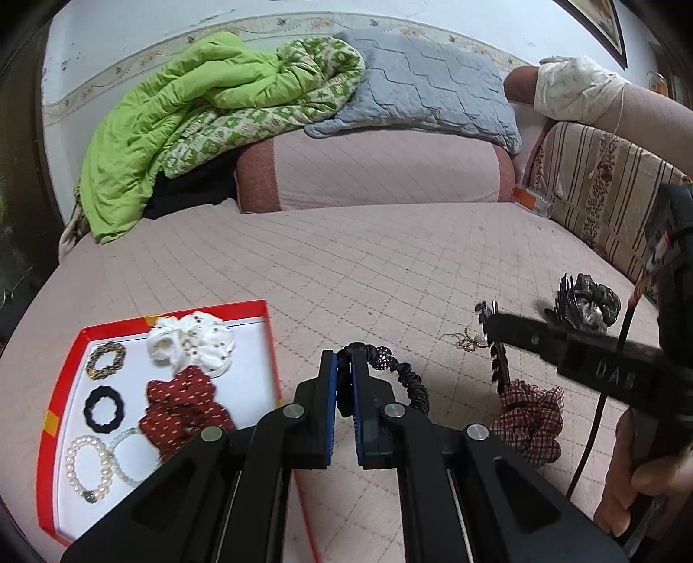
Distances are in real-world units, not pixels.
[request] The spot at (347,110) from the spot at (170,251), distance?
[reply] approx. 49.5 cm
[request] Guess how far the spot at (370,89) is from the lens.
[reply] approx. 50.4 cm
[request] Which is further off, the spot at (347,110) or the spot at (210,406)?
[reply] the spot at (347,110)
[request] Check whether the distance from the camera to the spot at (222,404) is below 40 cm. Return a boolean.
[reply] true
